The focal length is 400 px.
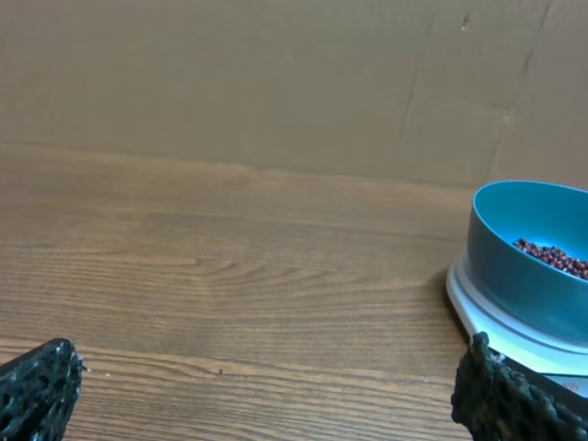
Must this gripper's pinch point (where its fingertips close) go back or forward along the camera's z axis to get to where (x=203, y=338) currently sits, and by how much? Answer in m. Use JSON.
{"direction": "forward", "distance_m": 0.212}

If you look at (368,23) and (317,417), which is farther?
(368,23)

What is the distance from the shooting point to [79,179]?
511 mm

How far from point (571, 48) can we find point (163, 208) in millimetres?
572

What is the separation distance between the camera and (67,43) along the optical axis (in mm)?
522

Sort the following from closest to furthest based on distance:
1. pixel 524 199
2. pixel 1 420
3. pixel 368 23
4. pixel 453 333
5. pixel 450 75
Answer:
pixel 1 420 → pixel 453 333 → pixel 524 199 → pixel 368 23 → pixel 450 75

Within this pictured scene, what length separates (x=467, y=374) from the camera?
0.095 metres

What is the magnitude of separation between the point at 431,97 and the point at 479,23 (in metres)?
0.104

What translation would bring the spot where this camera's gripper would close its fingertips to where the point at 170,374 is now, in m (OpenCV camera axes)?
(-0.082, 0.075, 0.182)

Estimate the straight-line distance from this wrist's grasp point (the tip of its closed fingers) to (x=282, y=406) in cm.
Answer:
19.3

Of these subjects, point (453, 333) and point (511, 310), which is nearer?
point (511, 310)

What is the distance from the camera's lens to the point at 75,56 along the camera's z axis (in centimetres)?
53.0

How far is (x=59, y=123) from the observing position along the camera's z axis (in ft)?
1.889

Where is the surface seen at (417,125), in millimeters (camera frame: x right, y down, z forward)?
(179, -139, 589)

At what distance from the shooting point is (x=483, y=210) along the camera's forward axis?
0.373 m

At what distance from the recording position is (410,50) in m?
0.538

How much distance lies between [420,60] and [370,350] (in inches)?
16.05

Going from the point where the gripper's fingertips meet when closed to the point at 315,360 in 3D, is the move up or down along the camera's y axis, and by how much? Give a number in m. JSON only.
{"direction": "down", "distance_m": 0.072}

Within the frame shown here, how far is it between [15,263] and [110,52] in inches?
12.65

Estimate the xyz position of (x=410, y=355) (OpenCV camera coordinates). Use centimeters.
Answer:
(9.2, 10.7, 31.8)

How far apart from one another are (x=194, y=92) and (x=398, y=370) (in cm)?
44.8

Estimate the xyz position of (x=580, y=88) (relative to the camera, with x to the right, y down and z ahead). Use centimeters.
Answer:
(39.7, -18.4, 56.8)

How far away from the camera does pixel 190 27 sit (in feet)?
1.695

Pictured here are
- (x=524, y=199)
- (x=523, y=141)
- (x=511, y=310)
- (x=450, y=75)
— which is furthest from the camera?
(x=523, y=141)

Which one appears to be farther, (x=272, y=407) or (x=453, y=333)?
(x=453, y=333)

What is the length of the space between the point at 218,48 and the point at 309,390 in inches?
17.57

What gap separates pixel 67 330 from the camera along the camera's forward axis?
299 millimetres
